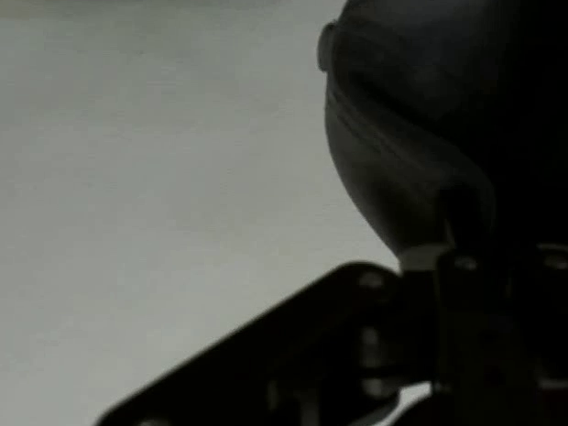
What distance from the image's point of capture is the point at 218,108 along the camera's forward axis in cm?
89.2

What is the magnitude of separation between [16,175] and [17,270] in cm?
15.8

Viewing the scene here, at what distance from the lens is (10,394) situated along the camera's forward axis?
0.782 metres

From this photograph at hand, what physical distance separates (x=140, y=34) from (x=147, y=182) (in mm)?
286

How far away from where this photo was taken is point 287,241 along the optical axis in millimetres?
744

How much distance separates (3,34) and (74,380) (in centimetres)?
66.4

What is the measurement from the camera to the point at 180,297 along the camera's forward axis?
2.497 ft

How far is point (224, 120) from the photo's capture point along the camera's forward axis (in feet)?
2.875

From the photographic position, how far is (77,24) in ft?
3.613

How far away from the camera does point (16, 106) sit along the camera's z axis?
3.429 ft

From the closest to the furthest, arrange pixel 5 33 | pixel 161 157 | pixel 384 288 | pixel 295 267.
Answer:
pixel 384 288 < pixel 295 267 < pixel 161 157 < pixel 5 33

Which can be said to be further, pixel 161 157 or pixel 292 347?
pixel 161 157

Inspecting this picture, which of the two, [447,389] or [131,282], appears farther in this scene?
[131,282]

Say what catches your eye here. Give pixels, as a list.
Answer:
- cap [435, 10]

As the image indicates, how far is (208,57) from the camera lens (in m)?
0.951

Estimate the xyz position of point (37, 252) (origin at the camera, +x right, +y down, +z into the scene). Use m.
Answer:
(-0.304, 0.048, 0.879)

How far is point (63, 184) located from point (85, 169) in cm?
3.4

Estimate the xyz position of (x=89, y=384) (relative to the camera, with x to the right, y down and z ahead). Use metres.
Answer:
(-0.203, 0.180, 0.749)
